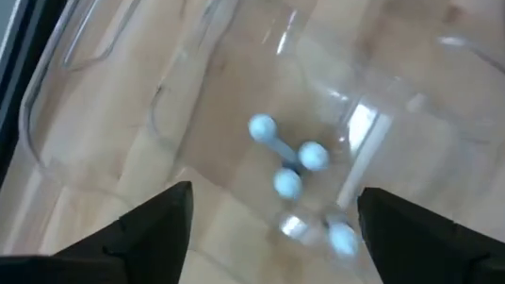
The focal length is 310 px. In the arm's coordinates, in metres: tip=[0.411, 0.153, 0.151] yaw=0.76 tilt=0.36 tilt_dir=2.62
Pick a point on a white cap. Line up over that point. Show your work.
White cap: at (287, 179)
Where the gripper would land: (282, 171)
Error right in the picture ≈ 0.003 m
Error up in the picture ≈ -0.006 m
Picture right, in the arm's axes = (cos(yaw), sin(yaw)) = (cos(0.76), sin(0.76)) = (0.725, 0.689)
Picture up, in the arm's axes = (-sin(yaw), cos(yaw)) = (-0.689, 0.725)
Move = error right × picture right + error up × picture up = 0.003 × (0.725, 0.689) + (-0.006) × (-0.689, 0.725) = (0.006, -0.002) m
New position = tip + move = (0.411, 0.153) + (0.006, -0.002) = (0.417, 0.151) m
Length of the move = √(0.006² + (-0.002)²) = 0.006 m
Lined up to begin with (within 0.02 m)? 0.006 < 0.02, so yes
